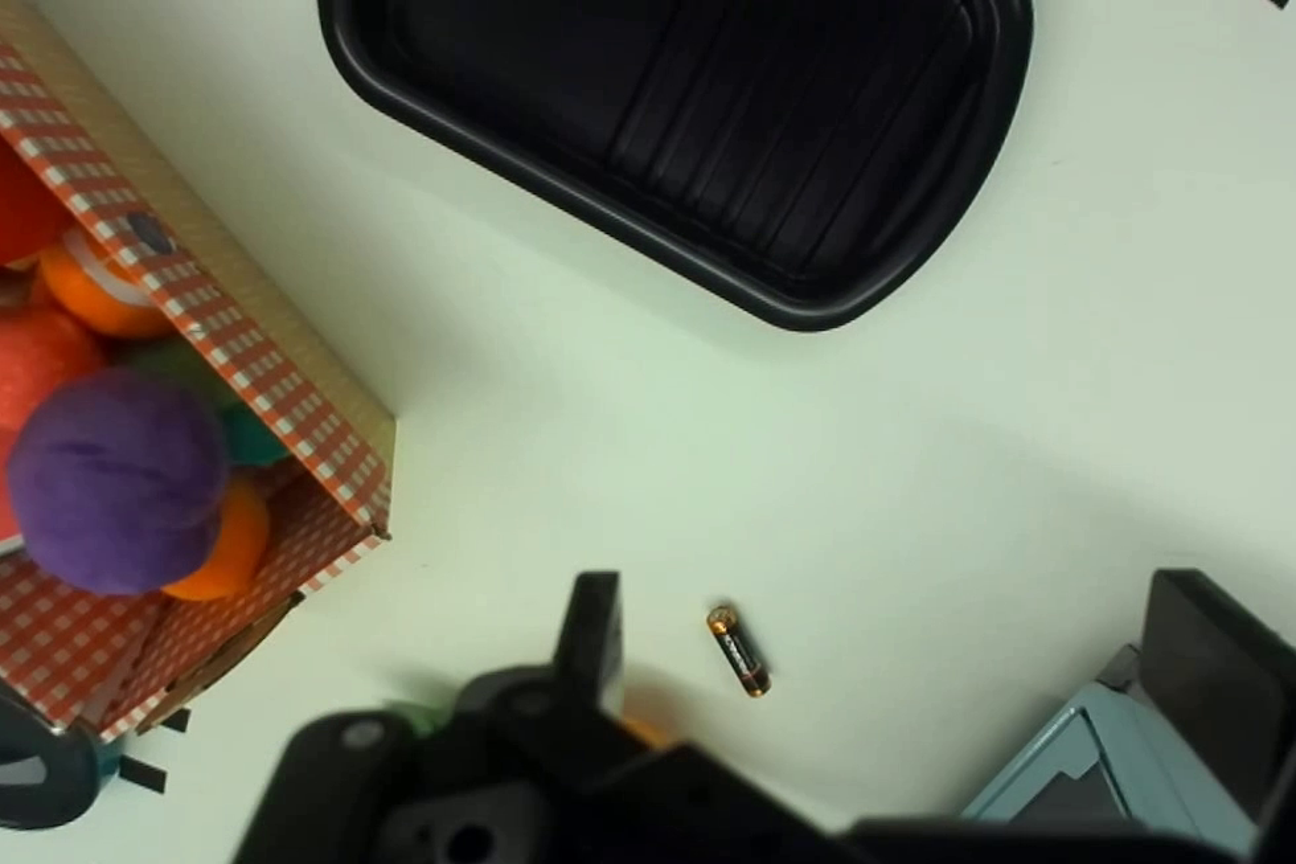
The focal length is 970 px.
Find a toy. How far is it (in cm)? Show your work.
Position in the image: (121, 465)
Endpoints: (84, 587), (151, 380)
Span in pixels = √((151 - 84)² + (587 - 380)²) = 218 px
Physical span ≈ 7.5 cm
Depth = focal length · physical span / span in pixels = 970 · 7.5 / 218 = 33.4 cm
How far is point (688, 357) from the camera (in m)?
0.43
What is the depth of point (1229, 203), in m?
0.39
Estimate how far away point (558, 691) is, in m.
0.12
